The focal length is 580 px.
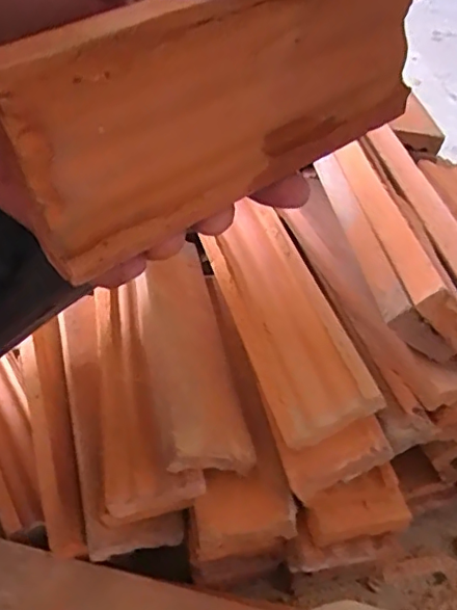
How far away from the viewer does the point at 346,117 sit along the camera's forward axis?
204 millimetres

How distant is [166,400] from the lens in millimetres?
371

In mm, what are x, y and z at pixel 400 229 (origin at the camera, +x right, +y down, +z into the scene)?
(97, -43, 325)

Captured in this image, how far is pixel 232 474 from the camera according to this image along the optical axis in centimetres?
37.5

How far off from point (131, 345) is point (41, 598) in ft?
0.570

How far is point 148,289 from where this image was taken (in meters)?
0.442

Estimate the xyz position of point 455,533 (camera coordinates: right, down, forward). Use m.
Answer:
(0.182, 0.183, 0.468)

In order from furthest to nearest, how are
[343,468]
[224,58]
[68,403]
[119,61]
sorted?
[68,403] → [343,468] → [224,58] → [119,61]

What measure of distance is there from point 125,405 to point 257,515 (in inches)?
4.57

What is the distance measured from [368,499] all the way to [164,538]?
0.440 ft

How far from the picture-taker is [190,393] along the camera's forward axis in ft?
1.241

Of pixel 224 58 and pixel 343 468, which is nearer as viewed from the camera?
pixel 224 58

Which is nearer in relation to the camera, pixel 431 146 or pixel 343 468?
pixel 343 468

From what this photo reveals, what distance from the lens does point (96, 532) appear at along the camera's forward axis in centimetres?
37.6

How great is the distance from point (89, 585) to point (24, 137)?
1.086 ft

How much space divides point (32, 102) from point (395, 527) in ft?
1.083

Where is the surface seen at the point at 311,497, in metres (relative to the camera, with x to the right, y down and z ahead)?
(0.048, 0.111, 0.338)

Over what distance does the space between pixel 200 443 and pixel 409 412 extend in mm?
126

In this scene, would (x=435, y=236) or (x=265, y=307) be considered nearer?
(x=435, y=236)

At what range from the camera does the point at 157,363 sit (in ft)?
1.332

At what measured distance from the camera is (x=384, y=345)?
362 mm

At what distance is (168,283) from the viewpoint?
0.456 meters

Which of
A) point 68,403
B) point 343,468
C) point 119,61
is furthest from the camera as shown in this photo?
point 68,403
